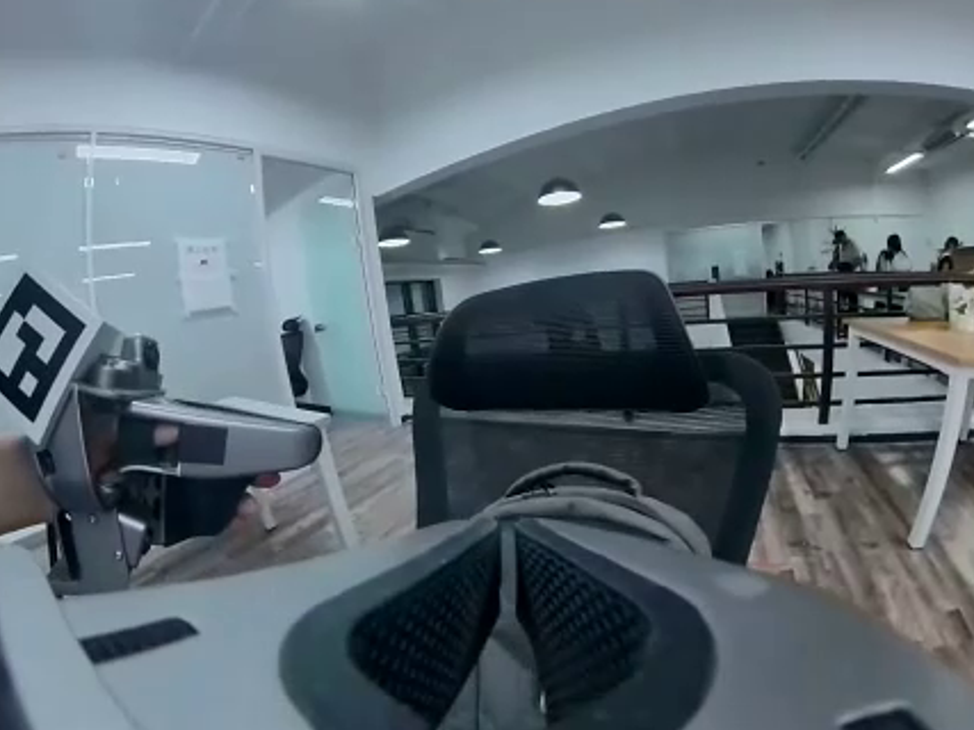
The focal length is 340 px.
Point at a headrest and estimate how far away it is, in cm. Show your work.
Location: (585, 341)
Opposite edges: (566, 277), (566, 409)
Apparent span = 409 − 277 = 132 px
True span ≈ 16.8 cm
Depth = focal length × true span / apparent span = 340 × 16.8 / 132 = 43.3 cm
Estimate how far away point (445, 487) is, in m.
0.513
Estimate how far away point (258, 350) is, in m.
2.095
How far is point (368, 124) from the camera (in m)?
2.794
